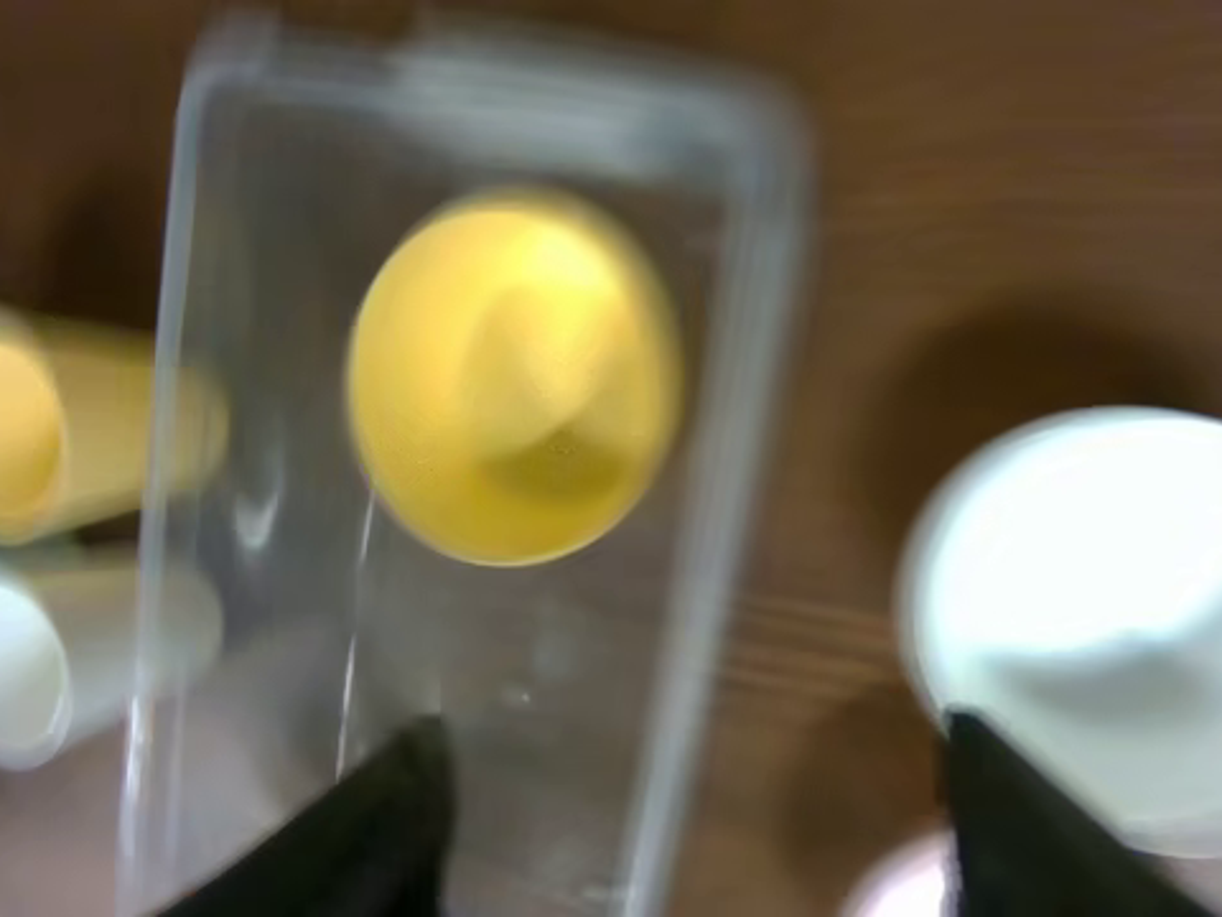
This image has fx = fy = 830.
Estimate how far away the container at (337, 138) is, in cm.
34.9
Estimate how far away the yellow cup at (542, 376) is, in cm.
31.3
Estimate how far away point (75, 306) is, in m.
0.415
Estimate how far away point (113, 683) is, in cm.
33.9
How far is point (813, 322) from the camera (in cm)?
30.4
